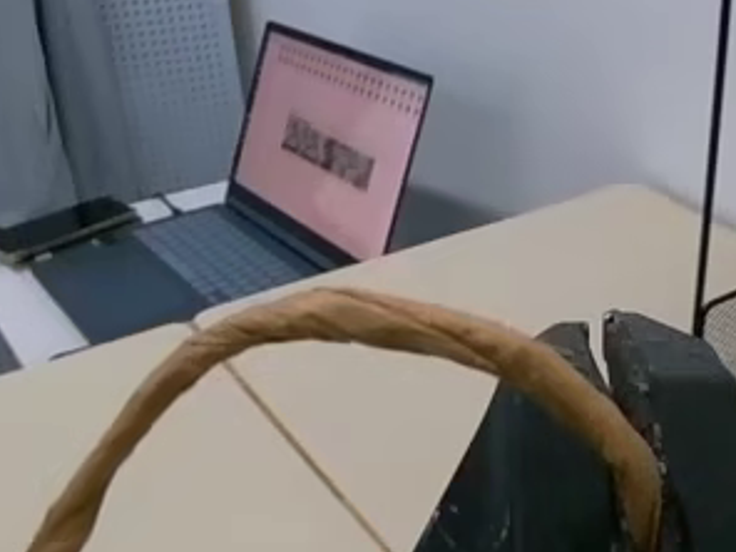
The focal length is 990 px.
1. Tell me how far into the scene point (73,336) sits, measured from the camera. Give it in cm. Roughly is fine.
101 cm
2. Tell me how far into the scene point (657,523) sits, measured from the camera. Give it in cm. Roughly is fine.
6 cm
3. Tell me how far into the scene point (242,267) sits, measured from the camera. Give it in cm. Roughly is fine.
110 cm
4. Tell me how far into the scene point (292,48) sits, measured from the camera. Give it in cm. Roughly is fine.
117 cm
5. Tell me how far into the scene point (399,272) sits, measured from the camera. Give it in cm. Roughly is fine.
69 cm
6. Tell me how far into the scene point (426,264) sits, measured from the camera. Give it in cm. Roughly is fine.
70 cm
